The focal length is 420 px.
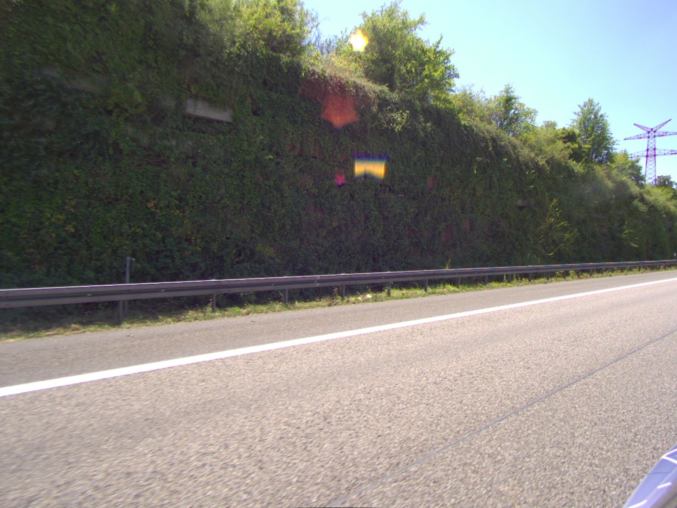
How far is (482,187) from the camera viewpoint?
22957mm

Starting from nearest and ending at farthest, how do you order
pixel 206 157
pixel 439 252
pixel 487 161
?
pixel 206 157 → pixel 439 252 → pixel 487 161

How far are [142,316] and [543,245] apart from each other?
75.8 ft

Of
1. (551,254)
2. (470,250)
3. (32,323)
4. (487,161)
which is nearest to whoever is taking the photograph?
(32,323)

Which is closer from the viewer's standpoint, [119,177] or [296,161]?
[119,177]

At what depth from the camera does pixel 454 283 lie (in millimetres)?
18142

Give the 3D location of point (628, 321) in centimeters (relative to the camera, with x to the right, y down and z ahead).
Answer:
(608, 136, 880)

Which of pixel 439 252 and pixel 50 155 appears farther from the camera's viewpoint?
pixel 439 252

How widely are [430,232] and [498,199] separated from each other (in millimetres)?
7200

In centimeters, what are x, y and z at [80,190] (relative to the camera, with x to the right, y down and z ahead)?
(-651, -154, 1057)

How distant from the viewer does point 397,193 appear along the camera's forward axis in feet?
62.3

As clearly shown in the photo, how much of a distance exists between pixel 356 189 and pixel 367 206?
81 cm

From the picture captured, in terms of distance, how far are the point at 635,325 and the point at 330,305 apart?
6750 millimetres

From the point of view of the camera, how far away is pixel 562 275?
23.0 m

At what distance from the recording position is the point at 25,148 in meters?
9.88

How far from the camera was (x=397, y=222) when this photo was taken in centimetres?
1815

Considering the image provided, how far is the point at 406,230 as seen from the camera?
61.3 feet

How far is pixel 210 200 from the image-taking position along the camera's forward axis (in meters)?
12.7

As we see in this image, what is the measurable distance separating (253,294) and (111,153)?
5.25 m

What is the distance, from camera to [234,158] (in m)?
13.4

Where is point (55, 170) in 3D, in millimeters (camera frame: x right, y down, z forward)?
(-6963, -1978, 10322)

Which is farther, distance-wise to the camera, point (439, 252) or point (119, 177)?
point (439, 252)

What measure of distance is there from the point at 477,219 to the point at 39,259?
19.1 metres
